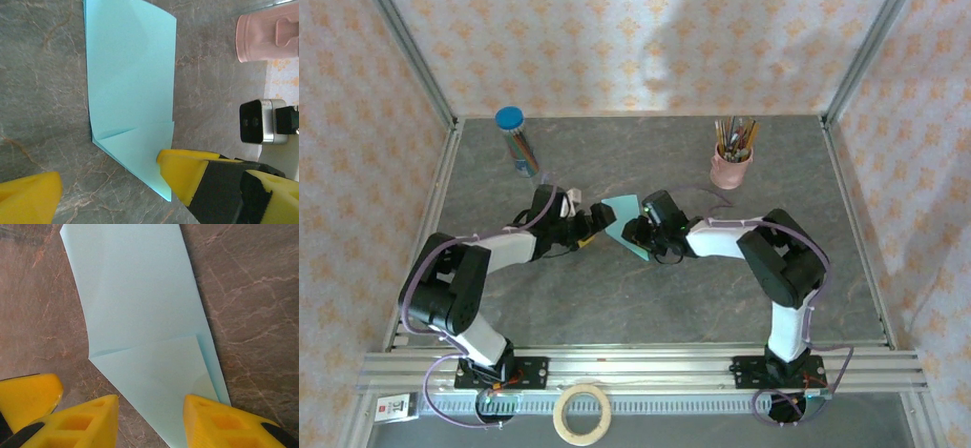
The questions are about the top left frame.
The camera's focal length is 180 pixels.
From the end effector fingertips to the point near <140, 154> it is 7.1 centimeters.
